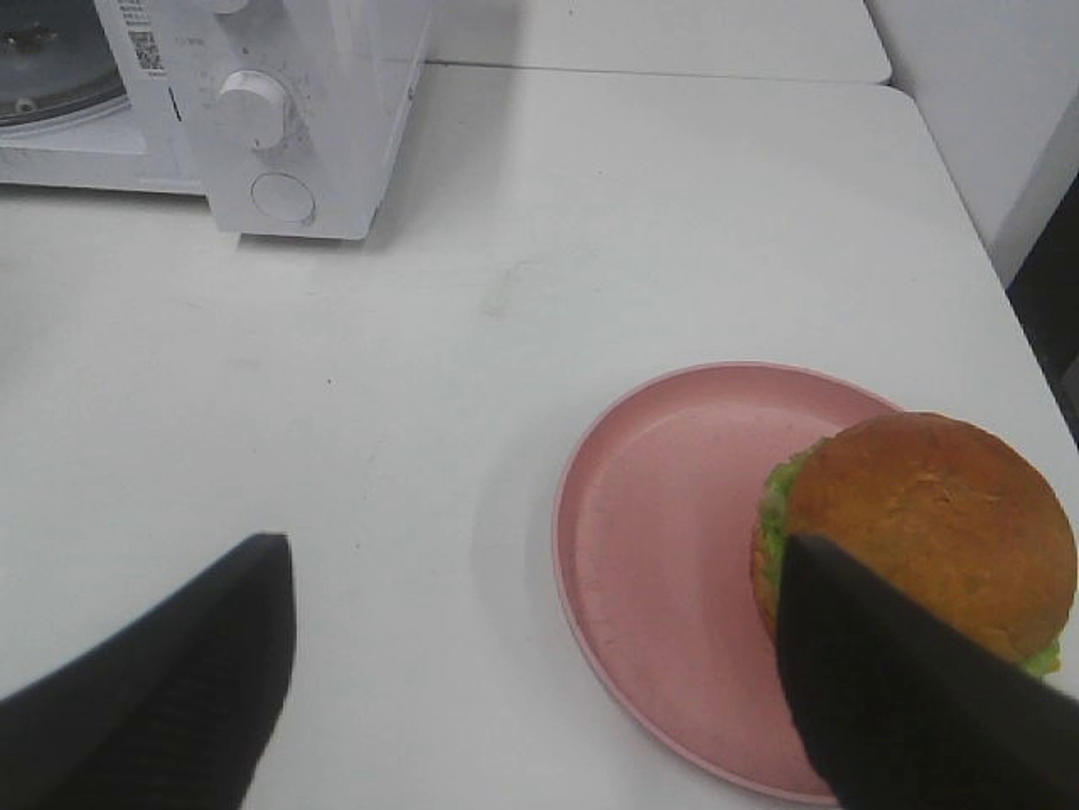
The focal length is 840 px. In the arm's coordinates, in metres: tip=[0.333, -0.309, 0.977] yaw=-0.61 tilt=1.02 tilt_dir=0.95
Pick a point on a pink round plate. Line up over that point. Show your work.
Pink round plate: pixel (666, 559)
Going straight down, the gripper lands: below the picture
Gap right in the picture ≈ 0.069 m
Gap up in the picture ≈ 0.119 m
Picture right, in the arm's axes = (cos(yaw), sin(yaw)) = (cos(-0.61), sin(-0.61)) = (0.820, -0.573)
Picture up, in the arm's axes = (-sin(yaw), cos(yaw)) = (0.573, 0.820)
Move = gap right × picture right + gap up × picture up = 0.069 × (0.820, -0.573) + 0.119 × (0.573, 0.820) = (0.125, 0.058) m
Target = tip + move = (0.333, -0.309) + (0.125, 0.058) = (0.458, -0.251) m
Length of the move = √(0.125² + 0.058²) = 0.138 m
Lined up before moving (within 0.02 m)? 0.138 ≥ 0.02, so no
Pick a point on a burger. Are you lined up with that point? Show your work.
Burger: pixel (931, 529)
Going straight down, the gripper lands: below the picture
Gap right in the picture ≈ 0.132 m
Gap up in the picture ≈ 0.076 m
Picture right, in the arm's axes = (cos(yaw), sin(yaw)) = (cos(-0.61), sin(-0.61)) = (0.820, -0.573)
Picture up, in the arm's axes = (-sin(yaw), cos(yaw)) = (0.573, 0.820)
Move = gap right × picture right + gap up × picture up = 0.132 × (0.820, -0.573) + 0.076 × (0.573, 0.820) = (0.152, -0.013) m
Target = tip + move = (0.333, -0.309) + (0.152, -0.013) = (0.485, -0.322) m
Length of the move = √(0.152² + (-0.013)²) = 0.153 m
Lined up (within 0.02 m)? 0.153 ≥ 0.02, so no
